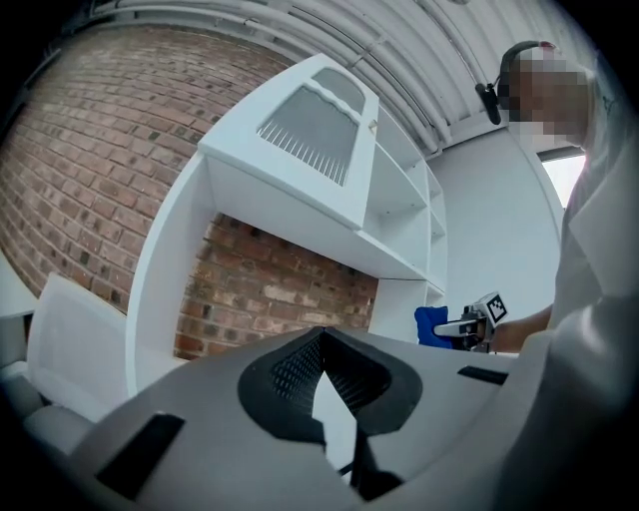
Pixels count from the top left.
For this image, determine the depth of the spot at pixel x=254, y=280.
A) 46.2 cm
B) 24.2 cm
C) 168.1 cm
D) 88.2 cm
A
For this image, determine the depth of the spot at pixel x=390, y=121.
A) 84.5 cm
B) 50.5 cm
B
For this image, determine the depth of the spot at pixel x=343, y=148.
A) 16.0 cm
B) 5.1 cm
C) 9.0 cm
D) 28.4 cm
D
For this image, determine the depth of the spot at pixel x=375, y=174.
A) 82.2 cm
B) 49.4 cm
B
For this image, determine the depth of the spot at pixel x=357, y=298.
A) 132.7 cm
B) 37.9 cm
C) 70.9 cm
C
